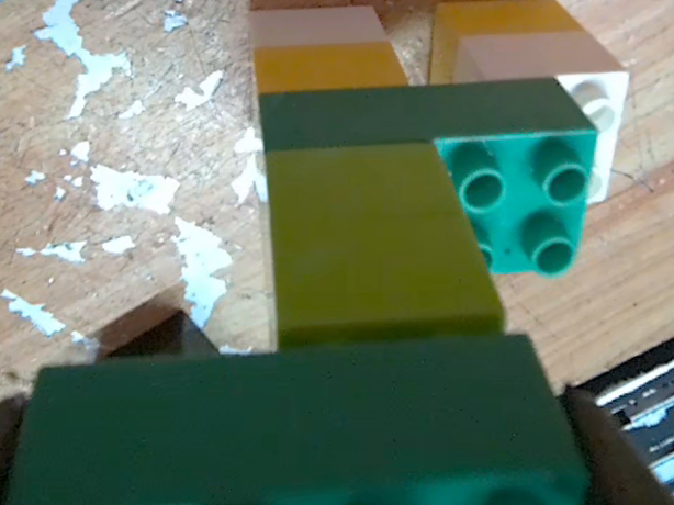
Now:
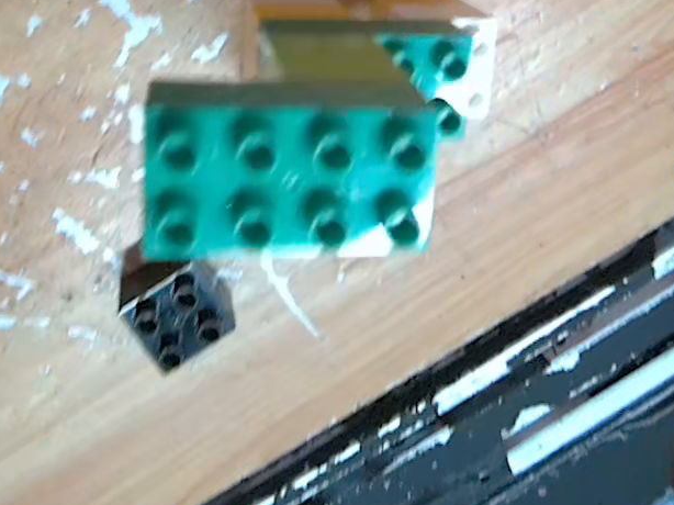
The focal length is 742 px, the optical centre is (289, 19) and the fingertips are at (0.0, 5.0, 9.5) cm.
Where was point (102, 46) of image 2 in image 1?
[48, 93]
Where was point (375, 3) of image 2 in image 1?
[438, 28]
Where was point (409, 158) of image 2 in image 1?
out of view
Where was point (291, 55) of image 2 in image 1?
[308, 186]
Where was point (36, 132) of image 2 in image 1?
out of view
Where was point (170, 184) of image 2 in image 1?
out of view
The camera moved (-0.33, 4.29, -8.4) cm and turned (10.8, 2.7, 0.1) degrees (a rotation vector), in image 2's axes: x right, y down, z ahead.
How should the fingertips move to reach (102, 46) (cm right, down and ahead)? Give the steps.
Same point in image 1: (48, 93)
Lens distortion: small
Without the rotation = (48, 93) rotated by (-10.8, -2.7, -0.1) degrees = (-1, 242)
Shift in y = 242 - 46 = 196 px
Pixels from centre = 242 - 19 = 223 px
Depth = (focal length · move down - pixels from centre · move ahead) / shift = (742 · 4.29 - 223 · (-8.4)) / 196 = (3183.18 - (-1873.2)) / 196 = 5056.38 / 196 = 25.8 cm
Right of the camera = (x - centre x) · depth / focal length = (102 - 289) · 25.8 / 742 = -6.5 cm
Down from the camera = (y - centre y) · depth / focal length = (46 - 19) · 25.8 / 742 = 0.9 cm
From the fingertips = (right, down, depth) - fingertips = (-6.5, 0.9, 25.8) - (0.0, 5.0, 9.5) = (-6.5, -4.1, 16.3) cm
Between the fingers? no
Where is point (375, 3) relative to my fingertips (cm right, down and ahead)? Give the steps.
Same point in image 1: (438, 28)
Lens distortion: small
Without the rotation = (438, 28) rotated by (-10.8, -2.7, -0.1) degrees = (405, 169)
Shift in y = 169 - 3 = 166 px
Pixels from centre = 169 - 19 = 150 px
Depth = (focal length · move down - pixels from centre · move ahead) / shift = (742 · 4.29 - 150 · (-8.4)) / 166 = (3183.18 - (-1260)) / 166 = 4443.18 / 166 = 26.8 cm
Right of the camera = (x - centre x) · depth / focal length = (375 - 289) · 26.8 / 742 = 3.1 cm
Down from the camera = (y - centre y) · depth / focal length = (3 - 19) · 26.8 / 742 = -0.6 cm
From the fingertips = (right, down, depth) - fingertips = (3.1, -0.6, 26.8) - (0.0, 5.0, 9.5) = (3.1, -5.6, 17.3) cm
Between the fingers? no
